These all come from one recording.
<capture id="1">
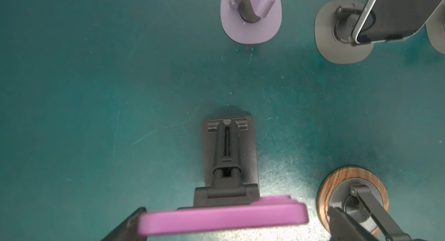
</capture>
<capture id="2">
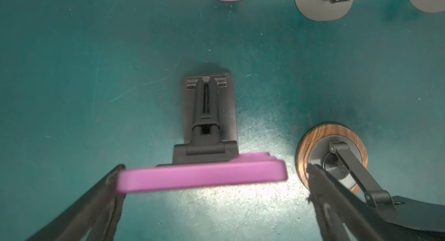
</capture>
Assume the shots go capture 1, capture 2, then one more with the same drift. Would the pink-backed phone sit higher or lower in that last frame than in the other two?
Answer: Higher.
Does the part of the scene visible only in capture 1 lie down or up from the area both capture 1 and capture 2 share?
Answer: Up.
